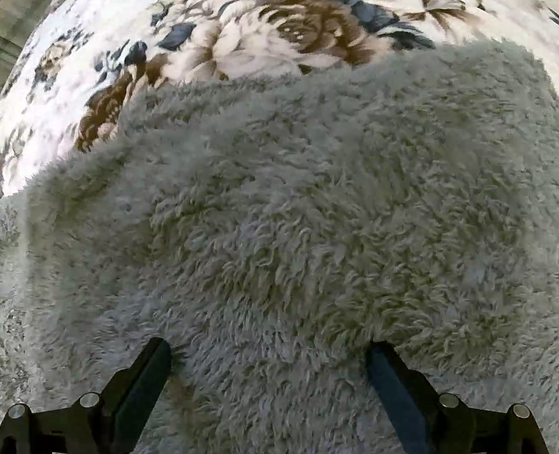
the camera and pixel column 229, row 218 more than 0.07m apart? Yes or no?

yes

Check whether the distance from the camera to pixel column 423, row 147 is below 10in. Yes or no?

yes

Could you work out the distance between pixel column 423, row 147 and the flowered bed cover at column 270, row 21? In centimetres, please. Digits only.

19.2

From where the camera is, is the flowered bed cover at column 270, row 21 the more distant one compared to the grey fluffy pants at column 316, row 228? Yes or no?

yes

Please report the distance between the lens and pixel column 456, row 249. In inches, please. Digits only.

4.4

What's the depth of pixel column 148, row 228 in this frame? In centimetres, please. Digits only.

13.2

